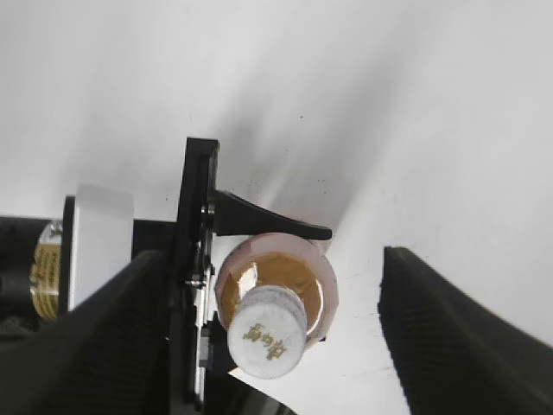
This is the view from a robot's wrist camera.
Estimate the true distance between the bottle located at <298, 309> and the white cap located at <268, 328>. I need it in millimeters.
14 millimetres
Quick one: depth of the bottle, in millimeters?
162 millimetres
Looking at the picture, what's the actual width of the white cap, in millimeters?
28 millimetres
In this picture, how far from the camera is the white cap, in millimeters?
155 millimetres
